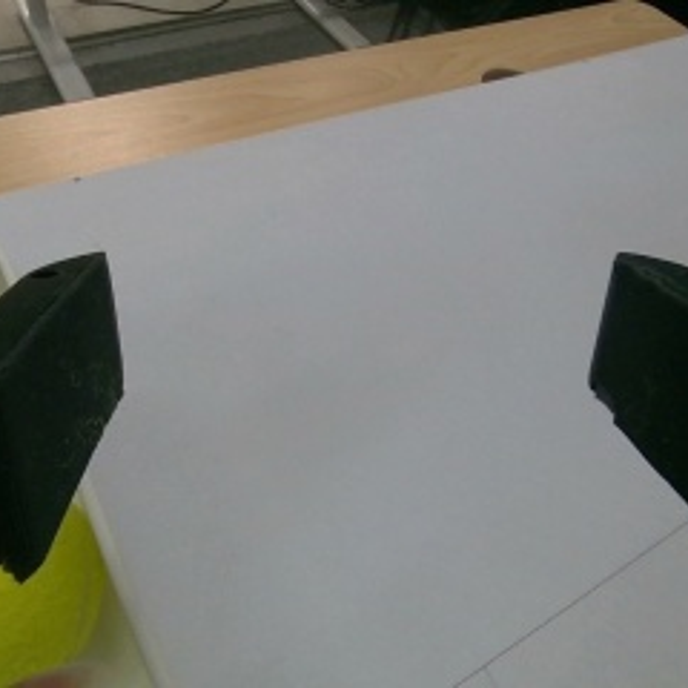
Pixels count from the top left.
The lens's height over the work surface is 9 inches.
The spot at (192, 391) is 0 inches above the work surface.
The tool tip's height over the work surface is 6 inches.
